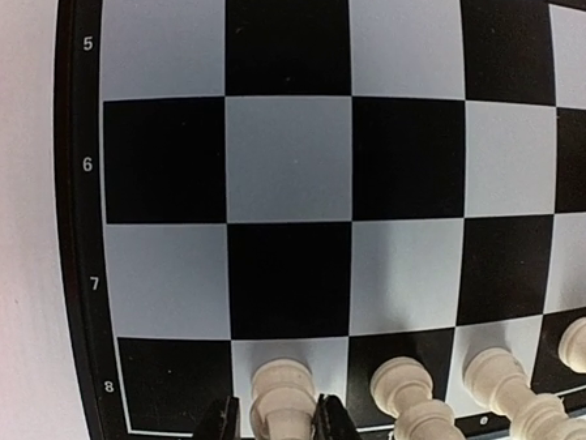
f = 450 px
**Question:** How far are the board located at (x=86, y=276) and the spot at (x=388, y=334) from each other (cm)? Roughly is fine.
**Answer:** 8

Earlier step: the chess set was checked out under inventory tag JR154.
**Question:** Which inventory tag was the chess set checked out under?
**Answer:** JR154

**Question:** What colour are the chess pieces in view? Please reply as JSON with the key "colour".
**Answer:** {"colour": "white"}

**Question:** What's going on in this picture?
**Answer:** A dark gripper is positioned at a white chess piece near the edge of a checkered board, with more white pieces standing to its right.

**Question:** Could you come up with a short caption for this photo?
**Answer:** Gripper over a chess game

